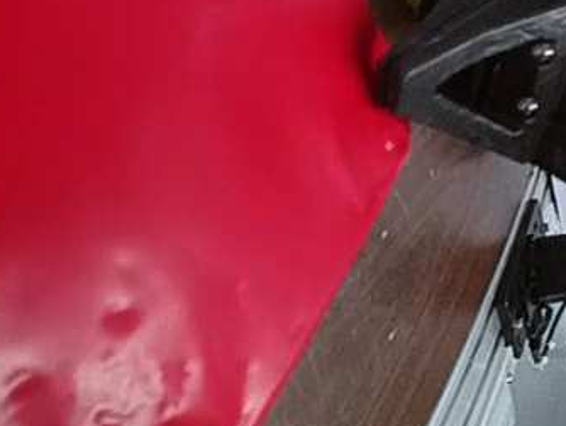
Q1. Would point (349, 414) be more than 4.7 inches from the camera in this shot?
A1. Yes

Q2. Tell me if point (102, 306) is beyond 2 inches from the camera.
A2. Yes

Q3. Point (383, 221) vs point (275, 277): is the first one farther from the camera?
A3. Yes

Q4. Which is closest to the camera between point (329, 389) and point (209, 70)? Answer in a sentence.
A4. That's point (209, 70).

Q5. Estimate, in the real 3D scene, the distance from point (129, 61) to point (209, 70). Answer in a sentence.
A5. The distance is about 0.8 inches.

Q6. Where along the depth axis is point (129, 61), counting from the camera? Tell me briefly.
A6. Around 4.0 inches.

Q7. Quick check: how far is point (275, 277) from point (329, 389)? Tell me briefly.
A7. Approximately 5.7 inches.

Q8. Could you tell me how far apart point (349, 414) and point (383, 221) really are? Tell me briefly.
A8. Looks like 4.2 inches.

